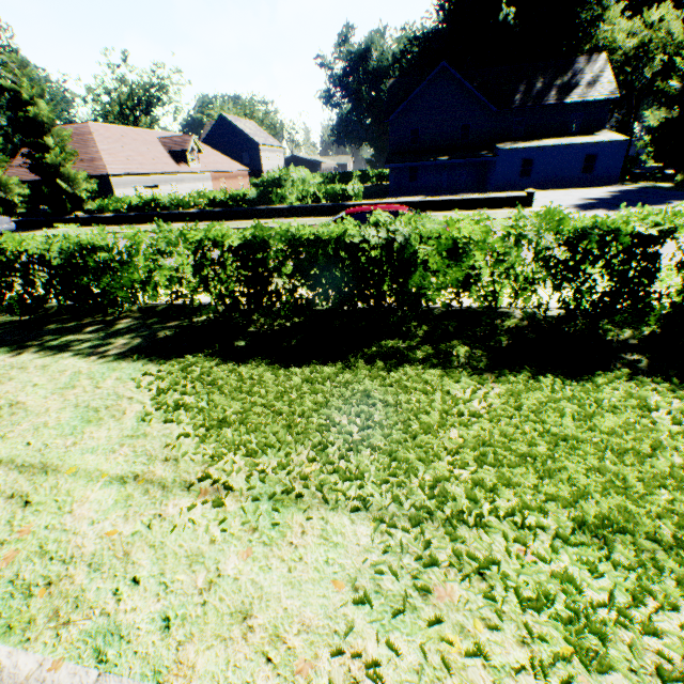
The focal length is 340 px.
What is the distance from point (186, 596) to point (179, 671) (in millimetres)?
420

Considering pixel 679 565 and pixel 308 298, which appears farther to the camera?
pixel 308 298

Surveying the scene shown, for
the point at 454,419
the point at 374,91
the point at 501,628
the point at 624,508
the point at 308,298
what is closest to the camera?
the point at 501,628

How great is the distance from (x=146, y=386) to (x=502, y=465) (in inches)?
181

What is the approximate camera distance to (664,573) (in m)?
2.34

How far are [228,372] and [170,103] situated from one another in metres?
61.7

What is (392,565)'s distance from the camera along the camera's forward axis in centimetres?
250

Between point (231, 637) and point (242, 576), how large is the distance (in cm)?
37

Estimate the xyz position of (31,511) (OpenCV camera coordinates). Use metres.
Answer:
(-2.83, 1.54, 3.12)

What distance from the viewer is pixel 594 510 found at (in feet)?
8.98

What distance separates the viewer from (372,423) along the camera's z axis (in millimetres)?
3797

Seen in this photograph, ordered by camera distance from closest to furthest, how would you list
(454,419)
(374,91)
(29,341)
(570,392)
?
(454,419) < (570,392) < (29,341) < (374,91)

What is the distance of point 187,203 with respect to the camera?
76.6 ft

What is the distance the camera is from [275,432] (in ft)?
12.4

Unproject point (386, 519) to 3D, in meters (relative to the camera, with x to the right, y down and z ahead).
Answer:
(0.37, 1.47, 2.82)

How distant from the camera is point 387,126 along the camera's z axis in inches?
3071

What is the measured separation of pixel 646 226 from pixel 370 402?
14.6 ft

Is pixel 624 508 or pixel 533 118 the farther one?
pixel 533 118

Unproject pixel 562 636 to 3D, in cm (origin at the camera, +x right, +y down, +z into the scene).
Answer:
(132, 177, 205)

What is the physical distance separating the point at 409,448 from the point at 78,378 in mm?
5065

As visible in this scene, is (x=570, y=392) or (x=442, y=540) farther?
(x=570, y=392)

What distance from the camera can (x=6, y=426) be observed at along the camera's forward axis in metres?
4.27

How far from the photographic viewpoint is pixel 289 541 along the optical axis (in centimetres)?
271
